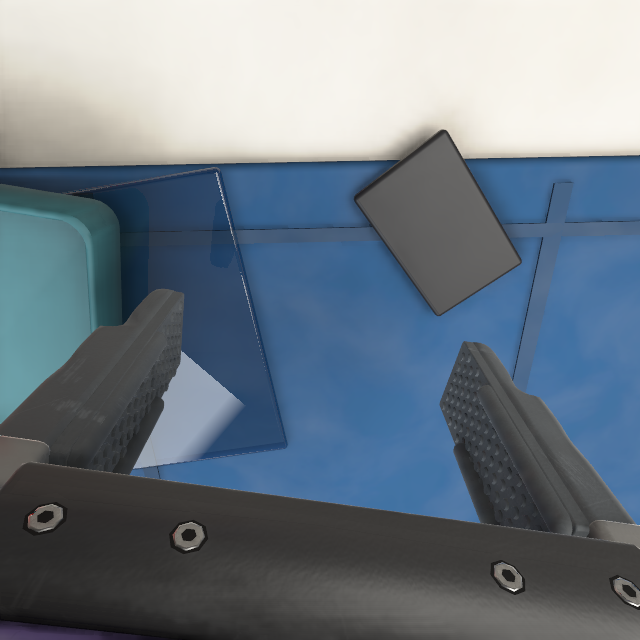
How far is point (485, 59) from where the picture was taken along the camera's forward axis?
6.75 inches

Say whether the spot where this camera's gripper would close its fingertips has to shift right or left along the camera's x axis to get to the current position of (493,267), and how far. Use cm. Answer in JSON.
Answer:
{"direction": "right", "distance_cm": 7.8}

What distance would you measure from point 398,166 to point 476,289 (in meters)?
0.067

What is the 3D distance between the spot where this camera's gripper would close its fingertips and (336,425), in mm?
99

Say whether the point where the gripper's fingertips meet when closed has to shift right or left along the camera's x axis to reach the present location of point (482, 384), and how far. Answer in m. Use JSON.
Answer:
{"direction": "right", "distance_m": 0.049}

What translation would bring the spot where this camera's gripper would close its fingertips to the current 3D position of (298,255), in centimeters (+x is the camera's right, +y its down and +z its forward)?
(-1.0, -4.0, 4.4)

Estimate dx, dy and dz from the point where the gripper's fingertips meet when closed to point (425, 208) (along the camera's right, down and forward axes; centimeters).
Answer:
(4.4, -5.8, 3.0)

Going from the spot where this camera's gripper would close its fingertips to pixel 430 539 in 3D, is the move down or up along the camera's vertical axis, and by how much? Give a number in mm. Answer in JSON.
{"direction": "down", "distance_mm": 20}

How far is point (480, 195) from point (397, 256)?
0.042 metres

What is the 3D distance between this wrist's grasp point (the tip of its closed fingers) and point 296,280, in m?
0.058

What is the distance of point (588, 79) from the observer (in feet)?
0.575

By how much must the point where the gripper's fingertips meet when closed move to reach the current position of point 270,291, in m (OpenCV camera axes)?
(-0.023, -0.024, 0.051)

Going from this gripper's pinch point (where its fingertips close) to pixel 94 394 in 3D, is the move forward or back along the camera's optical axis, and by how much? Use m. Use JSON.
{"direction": "back", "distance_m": 0.062}

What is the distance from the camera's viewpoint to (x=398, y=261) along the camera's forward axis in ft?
0.636

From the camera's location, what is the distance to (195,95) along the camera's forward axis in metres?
0.174

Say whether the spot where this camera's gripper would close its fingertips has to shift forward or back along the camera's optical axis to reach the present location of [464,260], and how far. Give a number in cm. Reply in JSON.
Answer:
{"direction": "forward", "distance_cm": 4.1}

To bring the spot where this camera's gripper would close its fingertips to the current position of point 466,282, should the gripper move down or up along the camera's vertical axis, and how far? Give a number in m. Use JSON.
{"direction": "up", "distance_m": 0.028}

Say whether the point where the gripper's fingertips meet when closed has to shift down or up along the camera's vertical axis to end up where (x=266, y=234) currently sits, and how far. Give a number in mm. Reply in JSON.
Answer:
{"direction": "up", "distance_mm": 48}

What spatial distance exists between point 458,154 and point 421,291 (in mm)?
60

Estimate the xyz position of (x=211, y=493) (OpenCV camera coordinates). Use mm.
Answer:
(-16, 25, 63)
